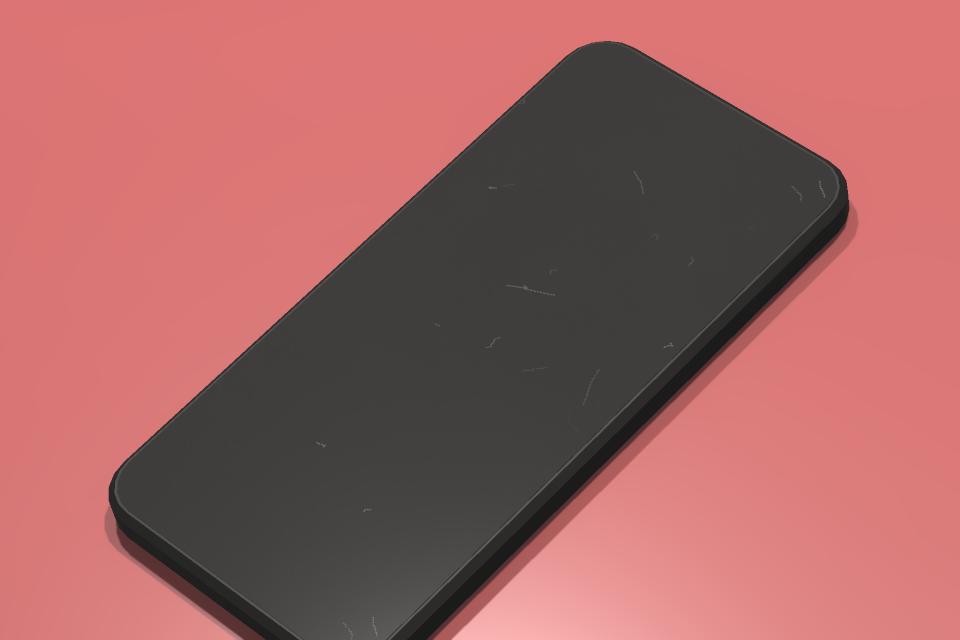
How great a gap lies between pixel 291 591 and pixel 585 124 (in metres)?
0.12

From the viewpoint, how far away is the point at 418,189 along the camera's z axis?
0.71m

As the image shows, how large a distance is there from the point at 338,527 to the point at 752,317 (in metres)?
0.09

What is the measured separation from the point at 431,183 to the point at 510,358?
4.7 centimetres

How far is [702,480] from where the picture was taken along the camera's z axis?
65.8 centimetres

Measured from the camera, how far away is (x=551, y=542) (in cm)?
65.4

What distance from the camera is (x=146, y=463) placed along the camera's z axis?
667 millimetres

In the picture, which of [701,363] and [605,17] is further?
[605,17]

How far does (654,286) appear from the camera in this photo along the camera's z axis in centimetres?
67.7

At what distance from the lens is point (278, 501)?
25.90 inches

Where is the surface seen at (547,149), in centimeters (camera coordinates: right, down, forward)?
(1.3, -3.3, 70.1)

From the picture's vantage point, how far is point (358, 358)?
2.217ft

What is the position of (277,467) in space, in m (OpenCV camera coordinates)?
(-0.037, 0.027, 0.663)

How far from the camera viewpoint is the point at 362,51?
2.411 ft

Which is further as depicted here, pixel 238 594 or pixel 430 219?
pixel 430 219

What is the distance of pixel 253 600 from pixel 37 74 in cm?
15.0
